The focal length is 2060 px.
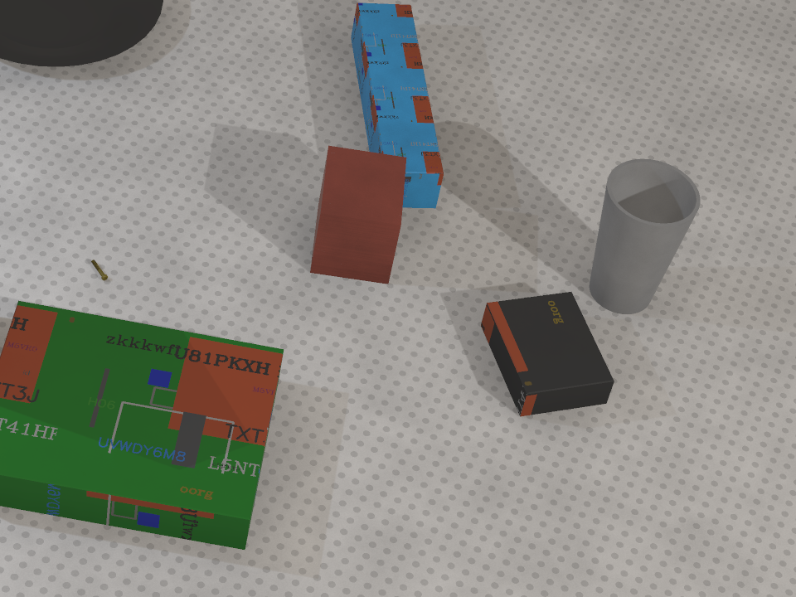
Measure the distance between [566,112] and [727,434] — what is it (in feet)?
1.150

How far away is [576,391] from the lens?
1.495 m

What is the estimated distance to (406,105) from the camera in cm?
164.9

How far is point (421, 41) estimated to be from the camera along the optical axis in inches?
69.57

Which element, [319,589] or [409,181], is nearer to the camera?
[319,589]

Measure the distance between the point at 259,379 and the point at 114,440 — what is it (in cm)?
11.6

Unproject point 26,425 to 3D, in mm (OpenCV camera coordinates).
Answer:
(-249, 85, 1380)

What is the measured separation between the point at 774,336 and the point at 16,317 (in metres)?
0.579

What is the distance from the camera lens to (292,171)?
1635 mm

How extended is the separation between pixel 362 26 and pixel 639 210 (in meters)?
0.298

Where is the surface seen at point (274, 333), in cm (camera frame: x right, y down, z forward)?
(-9.1, 2.6, 151.6)

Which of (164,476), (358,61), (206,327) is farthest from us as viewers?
(358,61)

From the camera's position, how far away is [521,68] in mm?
1763

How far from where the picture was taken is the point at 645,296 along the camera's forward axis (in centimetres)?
157.1

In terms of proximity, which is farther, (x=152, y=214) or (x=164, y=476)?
(x=152, y=214)

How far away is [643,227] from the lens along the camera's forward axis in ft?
4.927

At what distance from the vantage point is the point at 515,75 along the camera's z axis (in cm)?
175.5
